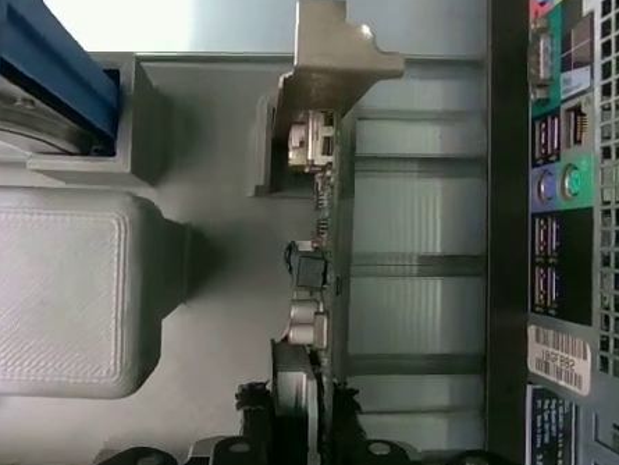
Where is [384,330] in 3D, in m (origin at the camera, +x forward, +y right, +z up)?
(0.218, 0.029, -0.039)

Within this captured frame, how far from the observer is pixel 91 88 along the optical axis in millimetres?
146

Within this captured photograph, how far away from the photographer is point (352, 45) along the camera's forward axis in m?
0.115

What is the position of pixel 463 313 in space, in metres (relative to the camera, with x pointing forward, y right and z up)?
(0.221, 0.061, -0.032)

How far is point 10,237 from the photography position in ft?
0.227

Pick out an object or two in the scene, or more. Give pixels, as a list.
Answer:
- gpu [317, 256]

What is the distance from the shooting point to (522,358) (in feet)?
0.690

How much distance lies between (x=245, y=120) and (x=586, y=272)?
0.129 m

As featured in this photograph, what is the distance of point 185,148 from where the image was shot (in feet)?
0.685

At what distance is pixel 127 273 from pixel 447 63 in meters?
0.183

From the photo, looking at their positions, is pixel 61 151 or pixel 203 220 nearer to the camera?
pixel 61 151

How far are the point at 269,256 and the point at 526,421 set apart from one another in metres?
0.115

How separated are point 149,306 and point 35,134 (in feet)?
0.289

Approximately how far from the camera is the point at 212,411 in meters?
0.208

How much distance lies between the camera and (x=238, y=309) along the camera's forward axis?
0.687ft

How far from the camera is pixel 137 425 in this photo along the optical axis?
8.06 inches

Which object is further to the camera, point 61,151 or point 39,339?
point 61,151

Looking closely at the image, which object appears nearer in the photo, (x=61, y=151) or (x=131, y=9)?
(x=61, y=151)
